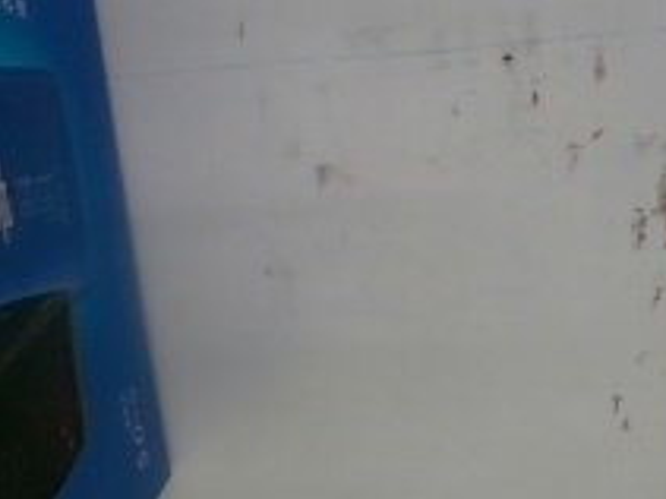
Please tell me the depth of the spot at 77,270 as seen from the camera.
20.7 cm.
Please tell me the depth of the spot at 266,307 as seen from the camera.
26.6 cm.
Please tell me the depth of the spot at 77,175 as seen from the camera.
21.3 cm.
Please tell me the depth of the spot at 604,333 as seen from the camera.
26.2 cm.
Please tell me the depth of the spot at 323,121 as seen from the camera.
25.1 cm.
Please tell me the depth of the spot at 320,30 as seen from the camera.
24.5 cm.
